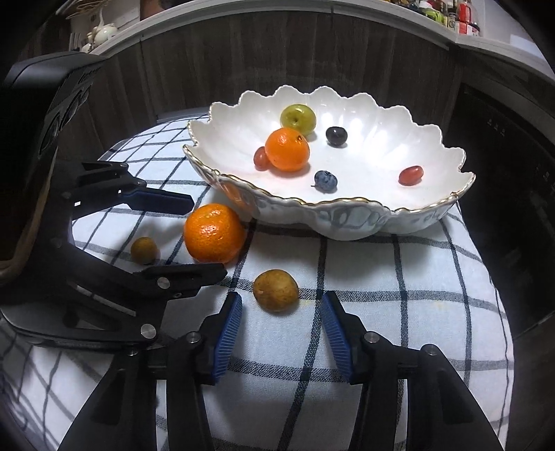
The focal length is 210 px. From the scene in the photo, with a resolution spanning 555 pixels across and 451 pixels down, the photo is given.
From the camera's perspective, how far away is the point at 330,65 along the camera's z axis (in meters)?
0.43

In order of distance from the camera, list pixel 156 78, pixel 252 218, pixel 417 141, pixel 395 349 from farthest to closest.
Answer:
pixel 156 78, pixel 417 141, pixel 252 218, pixel 395 349

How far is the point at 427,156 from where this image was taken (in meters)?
0.19

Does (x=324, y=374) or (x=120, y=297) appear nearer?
(x=120, y=297)

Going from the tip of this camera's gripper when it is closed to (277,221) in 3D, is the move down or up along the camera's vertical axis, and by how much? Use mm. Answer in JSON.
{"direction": "up", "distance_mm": 48}

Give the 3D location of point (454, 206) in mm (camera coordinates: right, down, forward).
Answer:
(213, -40, 196)

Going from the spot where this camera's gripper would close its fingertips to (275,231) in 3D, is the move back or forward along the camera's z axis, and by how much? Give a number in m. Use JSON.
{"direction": "forward", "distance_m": 0.045}

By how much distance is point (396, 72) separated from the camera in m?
0.40

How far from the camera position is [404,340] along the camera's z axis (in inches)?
4.32

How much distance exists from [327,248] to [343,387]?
0.10m

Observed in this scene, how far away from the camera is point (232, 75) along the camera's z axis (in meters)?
0.48

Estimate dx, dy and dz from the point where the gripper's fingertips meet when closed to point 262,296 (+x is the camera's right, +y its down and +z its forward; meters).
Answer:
(-0.011, -0.004, -0.008)

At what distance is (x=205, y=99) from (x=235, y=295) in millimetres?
681

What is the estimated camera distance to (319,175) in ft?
0.62

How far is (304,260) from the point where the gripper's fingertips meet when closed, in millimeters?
38

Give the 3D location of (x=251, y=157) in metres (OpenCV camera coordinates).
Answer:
(-0.033, -0.095, 0.233)

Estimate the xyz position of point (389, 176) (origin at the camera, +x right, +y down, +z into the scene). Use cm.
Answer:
(12.6, -7.4, 21.7)

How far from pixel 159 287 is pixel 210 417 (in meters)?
0.08

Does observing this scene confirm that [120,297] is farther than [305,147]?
No

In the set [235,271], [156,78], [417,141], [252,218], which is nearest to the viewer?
[235,271]

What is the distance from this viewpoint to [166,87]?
1.649 ft

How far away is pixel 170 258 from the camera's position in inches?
6.18

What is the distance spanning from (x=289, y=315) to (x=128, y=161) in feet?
1.07

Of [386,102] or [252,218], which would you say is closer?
[252,218]

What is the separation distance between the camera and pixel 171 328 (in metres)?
0.12

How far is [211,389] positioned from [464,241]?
9.65 inches

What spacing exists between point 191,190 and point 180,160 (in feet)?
0.26
